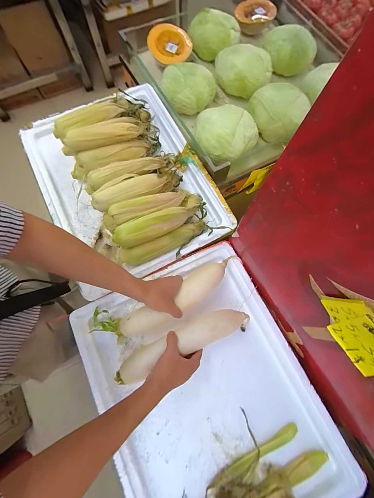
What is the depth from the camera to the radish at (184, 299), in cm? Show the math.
Opposite edges: (91, 330), (224, 275)
Physical size across the view ≈ 35.4 cm
Size in pixels = √((224 - 91)² + (330 - 275)²) = 144 px
Focal length ≈ 220 px
Distance from the camera = focal length · physical size / size in pixels = 220 · 35.4 / 144 = 54.1 cm
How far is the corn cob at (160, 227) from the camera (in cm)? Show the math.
Opposite edges: (113, 241), (197, 209)
Physical size across the view ≈ 22.7 cm
Size in pixels = √((197 - 113)² + (241 - 209)²) = 90 px
Distance from the camera = focal length · physical size / size in pixels = 220 · 22.7 / 90 = 55.5 cm
